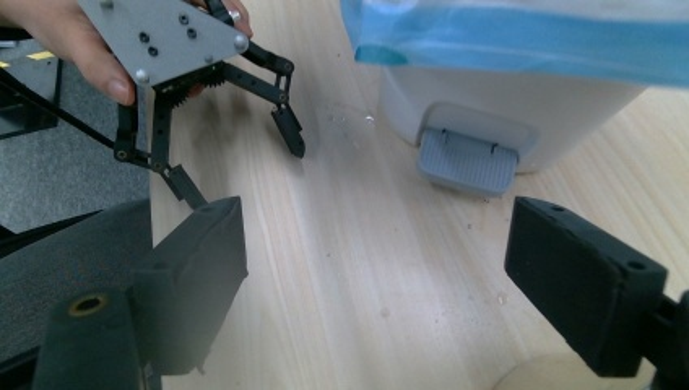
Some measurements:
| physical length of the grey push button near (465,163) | 66 mm |
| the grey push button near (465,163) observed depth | 252 mm |
